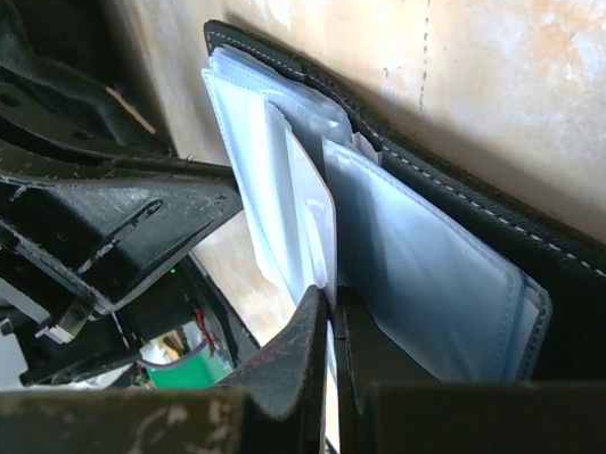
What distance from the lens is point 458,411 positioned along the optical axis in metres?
0.032

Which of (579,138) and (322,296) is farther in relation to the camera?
(322,296)

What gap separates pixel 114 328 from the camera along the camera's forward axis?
1.474 feet

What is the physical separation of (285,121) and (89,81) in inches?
8.82

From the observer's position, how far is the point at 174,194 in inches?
8.17

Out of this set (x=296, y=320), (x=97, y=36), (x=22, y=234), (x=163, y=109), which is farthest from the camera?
(x=97, y=36)

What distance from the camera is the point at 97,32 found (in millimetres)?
380

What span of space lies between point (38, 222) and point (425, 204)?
181 mm

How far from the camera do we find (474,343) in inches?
3.76

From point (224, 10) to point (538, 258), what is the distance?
5.38 inches

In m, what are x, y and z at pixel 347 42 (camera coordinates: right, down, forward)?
(0.010, -0.042, 0.111)

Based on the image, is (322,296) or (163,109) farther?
(163,109)

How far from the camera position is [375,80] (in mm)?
108

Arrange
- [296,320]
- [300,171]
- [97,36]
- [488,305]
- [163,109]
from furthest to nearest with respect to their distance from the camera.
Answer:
[97,36] → [163,109] → [300,171] → [296,320] → [488,305]

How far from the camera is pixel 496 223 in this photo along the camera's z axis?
8.3 centimetres

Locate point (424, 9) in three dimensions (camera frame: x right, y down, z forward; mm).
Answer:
(22, -39, 86)

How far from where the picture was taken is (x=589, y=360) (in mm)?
74

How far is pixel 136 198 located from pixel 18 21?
16.5 centimetres

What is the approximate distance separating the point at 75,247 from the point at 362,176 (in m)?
0.159

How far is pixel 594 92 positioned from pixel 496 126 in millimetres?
19

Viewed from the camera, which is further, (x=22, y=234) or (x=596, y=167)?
(x=22, y=234)

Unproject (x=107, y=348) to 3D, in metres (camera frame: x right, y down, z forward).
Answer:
(-0.164, 0.104, 0.435)

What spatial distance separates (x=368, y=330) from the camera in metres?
0.104
